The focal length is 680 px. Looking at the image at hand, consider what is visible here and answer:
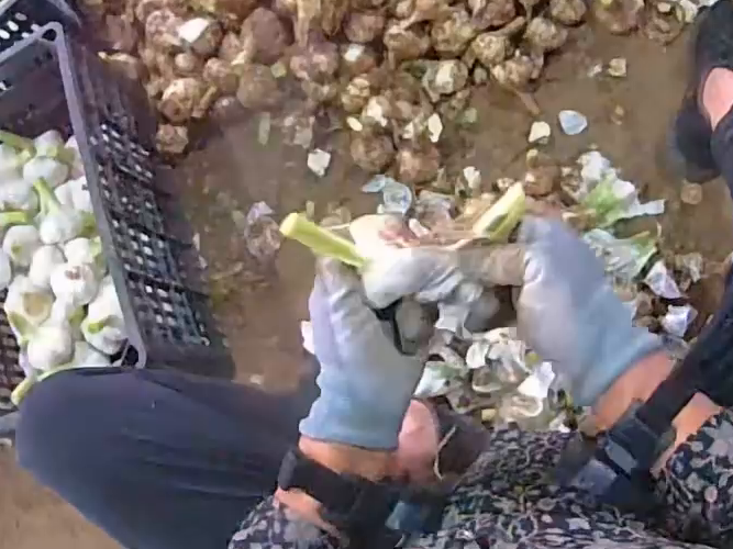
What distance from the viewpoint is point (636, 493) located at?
38.7 cm

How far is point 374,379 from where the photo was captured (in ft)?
1.366

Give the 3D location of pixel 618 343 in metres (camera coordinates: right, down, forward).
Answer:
(0.150, 0.044, 0.384)

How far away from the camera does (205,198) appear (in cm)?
88.8

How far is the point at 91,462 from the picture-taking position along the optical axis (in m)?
0.524

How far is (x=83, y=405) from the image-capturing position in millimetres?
520

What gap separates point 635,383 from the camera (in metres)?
0.377

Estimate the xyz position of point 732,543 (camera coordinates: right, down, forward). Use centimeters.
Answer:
(20.8, 15.9, 32.4)

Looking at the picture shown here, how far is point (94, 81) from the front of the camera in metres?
0.773

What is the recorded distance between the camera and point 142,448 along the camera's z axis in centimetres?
52.7

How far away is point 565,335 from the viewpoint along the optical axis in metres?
0.396
